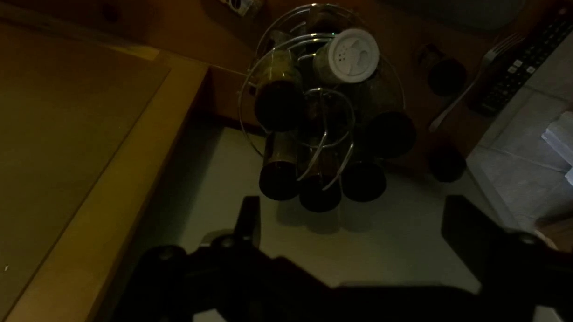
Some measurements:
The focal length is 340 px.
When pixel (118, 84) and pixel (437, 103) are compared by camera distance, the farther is pixel (437, 103).
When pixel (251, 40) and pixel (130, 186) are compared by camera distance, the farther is pixel (251, 40).
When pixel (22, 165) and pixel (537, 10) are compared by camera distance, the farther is pixel (537, 10).
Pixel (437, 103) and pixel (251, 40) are 310 mm apart.
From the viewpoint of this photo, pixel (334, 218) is 520 mm away.
